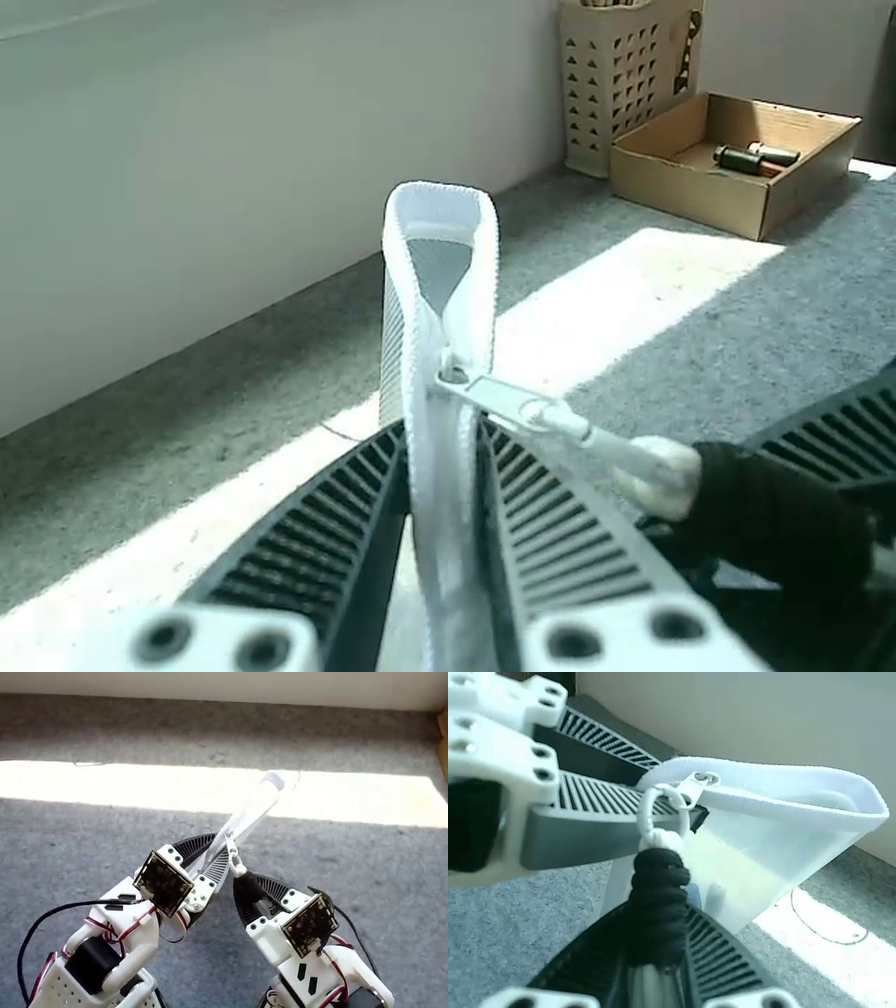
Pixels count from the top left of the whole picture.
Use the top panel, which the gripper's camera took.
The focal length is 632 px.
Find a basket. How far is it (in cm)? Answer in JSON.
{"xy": [623, 78], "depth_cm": 57.4}
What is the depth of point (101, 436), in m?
0.435
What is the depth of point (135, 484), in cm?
39.4
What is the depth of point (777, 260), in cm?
48.1
